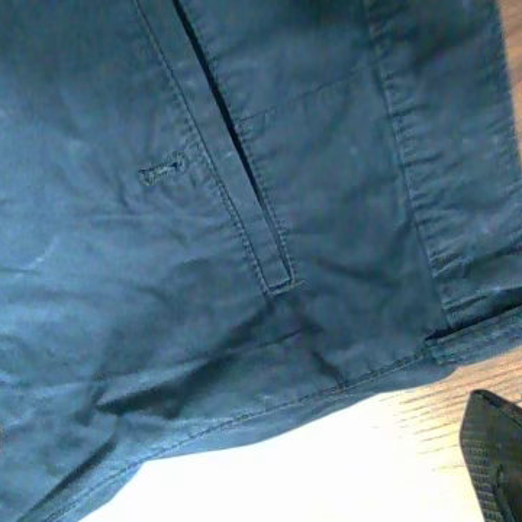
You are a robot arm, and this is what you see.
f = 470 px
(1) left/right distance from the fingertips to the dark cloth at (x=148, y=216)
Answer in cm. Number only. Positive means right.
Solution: -3.6
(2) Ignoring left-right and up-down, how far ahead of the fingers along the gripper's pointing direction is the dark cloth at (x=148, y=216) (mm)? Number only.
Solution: 133
